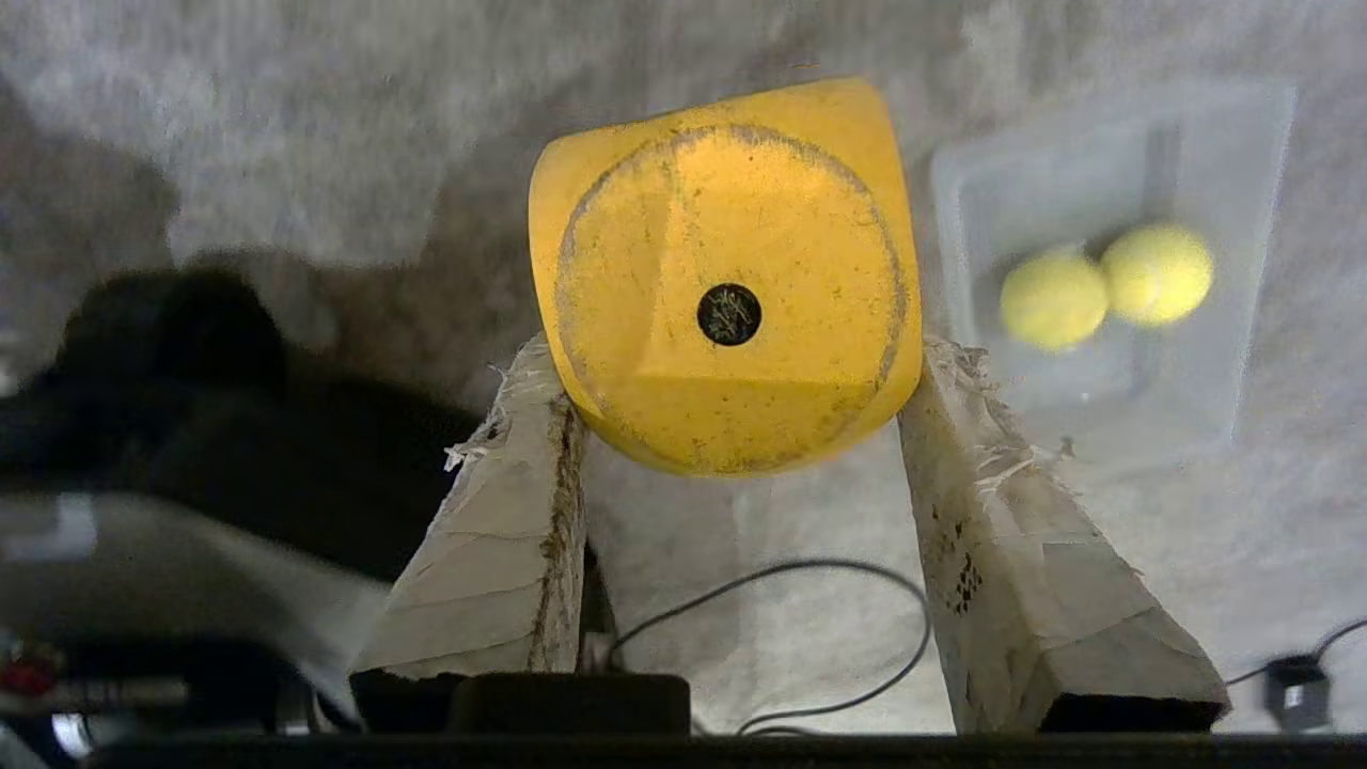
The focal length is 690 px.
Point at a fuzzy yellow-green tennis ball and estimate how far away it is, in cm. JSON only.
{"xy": [1156, 263], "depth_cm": 44.6}
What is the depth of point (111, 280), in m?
0.479
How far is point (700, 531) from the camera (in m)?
0.615
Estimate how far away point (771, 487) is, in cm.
59.3
